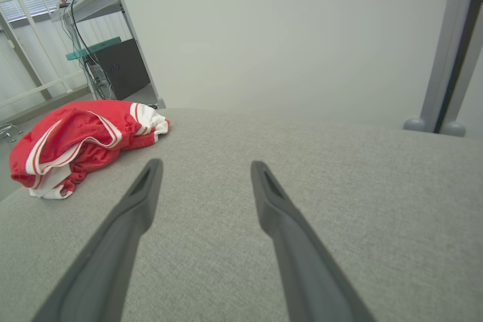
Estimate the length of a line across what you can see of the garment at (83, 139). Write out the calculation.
Actual span ≈ 24.6 cm
Endpoints: (17, 181), (141, 103)
Span in the image = sqrt((141 - 17)^2 + (181 - 103)^2) = 146 px
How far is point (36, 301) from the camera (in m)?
0.21
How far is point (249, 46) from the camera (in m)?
0.68
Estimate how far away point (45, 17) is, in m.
2.17
